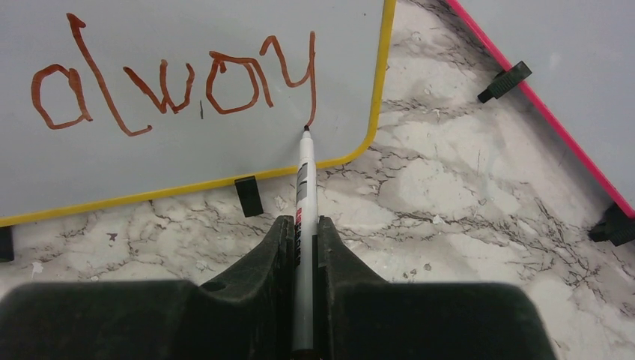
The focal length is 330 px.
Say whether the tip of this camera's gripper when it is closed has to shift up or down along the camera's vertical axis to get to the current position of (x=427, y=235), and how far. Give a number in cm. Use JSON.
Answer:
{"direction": "down", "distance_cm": 2.3}

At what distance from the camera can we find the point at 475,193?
0.264 metres

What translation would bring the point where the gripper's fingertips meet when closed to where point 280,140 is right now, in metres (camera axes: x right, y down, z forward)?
(-0.018, -0.044, 0.046)

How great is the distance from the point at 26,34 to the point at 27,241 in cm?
14.4

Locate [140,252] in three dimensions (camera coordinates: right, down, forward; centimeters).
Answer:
(-12.1, 4.7, 21.7)

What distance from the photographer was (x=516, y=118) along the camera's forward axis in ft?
0.932

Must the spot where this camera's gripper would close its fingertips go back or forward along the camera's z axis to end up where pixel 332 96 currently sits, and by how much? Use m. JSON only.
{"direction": "forward", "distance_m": 0.033}

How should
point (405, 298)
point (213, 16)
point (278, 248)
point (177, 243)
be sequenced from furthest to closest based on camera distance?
point (177, 243), point (213, 16), point (278, 248), point (405, 298)

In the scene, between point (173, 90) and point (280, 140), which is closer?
point (173, 90)

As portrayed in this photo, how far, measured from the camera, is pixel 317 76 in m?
0.172

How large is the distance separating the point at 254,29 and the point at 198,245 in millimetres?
146

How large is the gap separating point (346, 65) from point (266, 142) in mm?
63

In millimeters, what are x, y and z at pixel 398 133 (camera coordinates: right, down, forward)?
(64, -40, 264)

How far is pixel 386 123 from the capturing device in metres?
0.264

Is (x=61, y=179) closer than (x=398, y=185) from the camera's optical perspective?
Yes

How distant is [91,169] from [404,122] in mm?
219

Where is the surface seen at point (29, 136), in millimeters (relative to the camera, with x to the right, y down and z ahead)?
(-142, -22, 157)

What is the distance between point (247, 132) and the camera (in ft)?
0.608

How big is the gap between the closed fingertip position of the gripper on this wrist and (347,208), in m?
0.099

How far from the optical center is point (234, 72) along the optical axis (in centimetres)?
16.0

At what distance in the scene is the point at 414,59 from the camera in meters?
0.280

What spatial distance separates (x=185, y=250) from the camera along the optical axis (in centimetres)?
22.1

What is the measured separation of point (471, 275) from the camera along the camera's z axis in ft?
0.818

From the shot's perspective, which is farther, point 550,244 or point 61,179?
point 550,244

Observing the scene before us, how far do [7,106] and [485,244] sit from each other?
30.6cm

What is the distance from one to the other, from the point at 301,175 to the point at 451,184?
15.1cm

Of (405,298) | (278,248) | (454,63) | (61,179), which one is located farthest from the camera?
(454,63)
